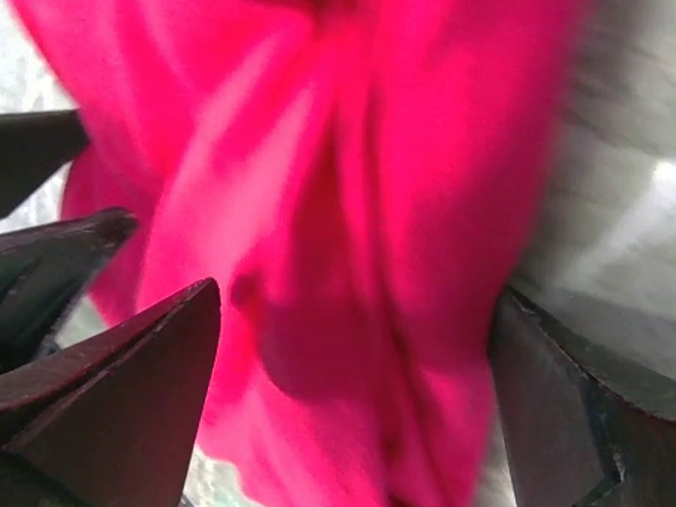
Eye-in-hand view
is the crimson t-shirt at x=330, y=91 further away than 30 cm from cam
No.
Of the two, the point at x=103, y=238 and the point at x=446, y=119, which is closest to the camera?
point at x=446, y=119
what depth is the point at x=153, y=344 at
[centimeters] Number only.
10.8
In three-dimensional space, how far apart are the point at x=182, y=34 and the crimson t-shirt at x=330, y=91, in centimeters? Number only.
4.3
Find the depth of the point at x=621, y=305. [centimeters] Number only.
12.4
Taking 20 cm as the threshold, is the point at x=306, y=73 beyond it from the camera?
No.
How much distance separates the camera from the point at x=372, y=118, in centimeters? Number only.
12.5
